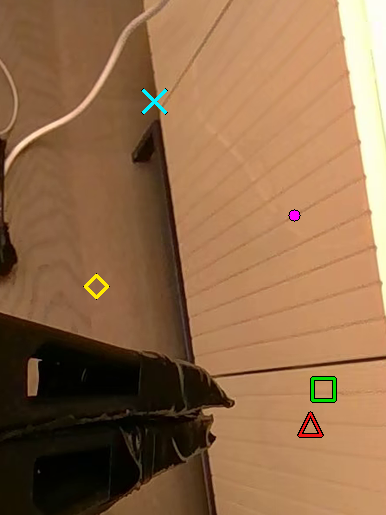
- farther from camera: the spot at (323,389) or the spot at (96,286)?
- The spot at (96,286).
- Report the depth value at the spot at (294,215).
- ~41.9 cm.
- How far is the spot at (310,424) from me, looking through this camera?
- ~40.9 cm.
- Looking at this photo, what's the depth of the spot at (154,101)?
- ~94.9 cm.
